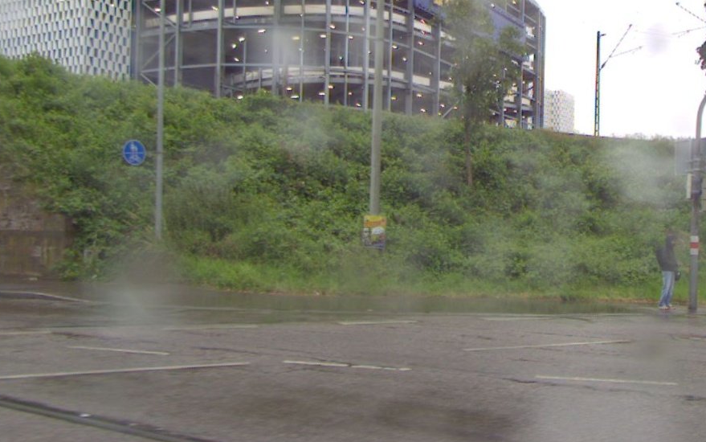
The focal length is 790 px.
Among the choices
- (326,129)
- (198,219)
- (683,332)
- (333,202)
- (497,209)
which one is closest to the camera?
(683,332)

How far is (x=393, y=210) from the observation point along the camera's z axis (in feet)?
86.6

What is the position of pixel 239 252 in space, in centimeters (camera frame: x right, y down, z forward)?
(-287, 79, 2083)

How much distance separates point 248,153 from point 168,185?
4311 millimetres

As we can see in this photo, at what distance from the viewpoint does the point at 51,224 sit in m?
21.9

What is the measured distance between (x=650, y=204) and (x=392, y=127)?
1048 centimetres

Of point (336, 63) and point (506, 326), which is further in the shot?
point (336, 63)

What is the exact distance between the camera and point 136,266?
2007cm

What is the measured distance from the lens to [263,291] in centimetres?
1936

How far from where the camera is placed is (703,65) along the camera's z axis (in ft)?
116

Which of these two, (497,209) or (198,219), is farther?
(497,209)

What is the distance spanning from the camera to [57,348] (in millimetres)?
9700

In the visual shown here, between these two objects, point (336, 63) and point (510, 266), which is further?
point (336, 63)

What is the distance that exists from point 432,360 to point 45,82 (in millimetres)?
21079

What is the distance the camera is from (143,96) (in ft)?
89.1

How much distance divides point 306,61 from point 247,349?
2297 inches

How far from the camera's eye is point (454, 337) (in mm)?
10949

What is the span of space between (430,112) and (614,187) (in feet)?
27.4

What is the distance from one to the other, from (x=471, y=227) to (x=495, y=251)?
50.0 inches

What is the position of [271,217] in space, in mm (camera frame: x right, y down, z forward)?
(-2178, -90, 22099)

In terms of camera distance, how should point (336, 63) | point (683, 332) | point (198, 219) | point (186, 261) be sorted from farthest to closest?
point (336, 63) > point (198, 219) > point (186, 261) > point (683, 332)

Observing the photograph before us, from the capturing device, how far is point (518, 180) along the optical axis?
3004 centimetres

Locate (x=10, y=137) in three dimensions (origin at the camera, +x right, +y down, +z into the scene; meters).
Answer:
(-9.65, -2.26, 23.60)
